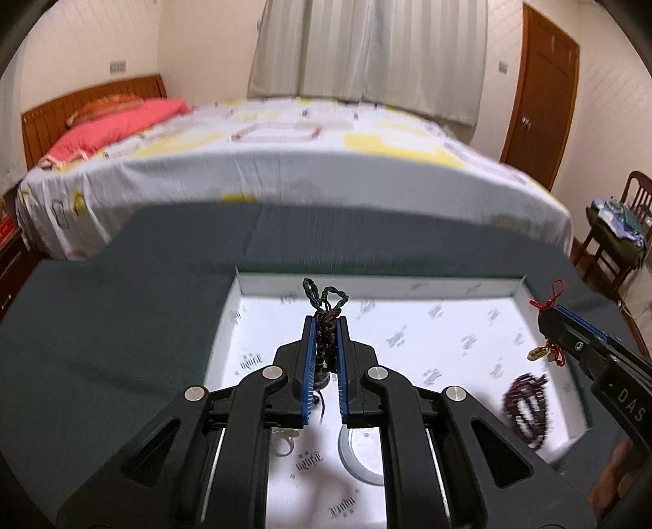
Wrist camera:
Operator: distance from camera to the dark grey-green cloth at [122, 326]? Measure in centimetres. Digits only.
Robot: 18.8
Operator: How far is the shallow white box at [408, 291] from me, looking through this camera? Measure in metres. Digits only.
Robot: 0.240
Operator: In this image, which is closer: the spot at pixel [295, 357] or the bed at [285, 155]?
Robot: spot at pixel [295, 357]
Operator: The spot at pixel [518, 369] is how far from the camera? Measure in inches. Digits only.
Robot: 7.1
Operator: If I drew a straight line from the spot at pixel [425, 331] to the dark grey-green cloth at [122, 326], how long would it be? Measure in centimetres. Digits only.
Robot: 30.2
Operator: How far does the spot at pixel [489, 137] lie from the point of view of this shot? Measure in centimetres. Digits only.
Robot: 154.5
